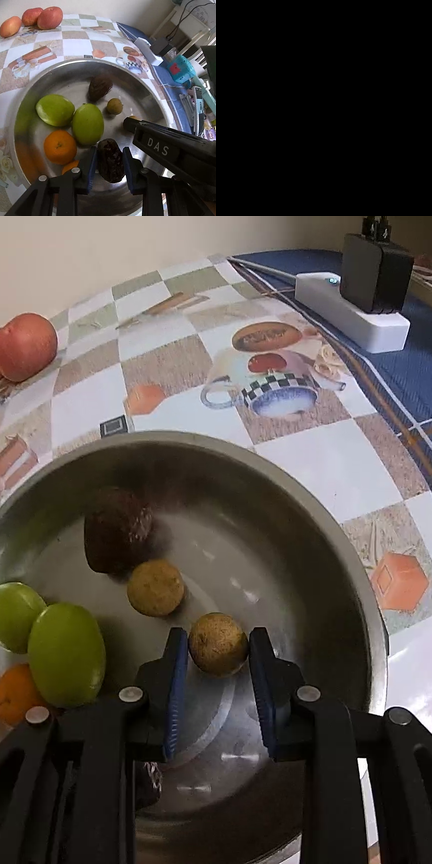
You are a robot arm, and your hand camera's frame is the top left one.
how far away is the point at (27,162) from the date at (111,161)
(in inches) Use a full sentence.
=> Measured in 3D, the distance from the date at (111,161) to the point at (27,162) is 3.7in.
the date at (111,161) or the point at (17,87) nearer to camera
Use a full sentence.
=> Of the date at (111,161) and the point at (17,87), the lower depth value goes to the date at (111,161).
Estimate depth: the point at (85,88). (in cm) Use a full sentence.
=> From the lens, the point at (85,88) is about 17.9cm away.
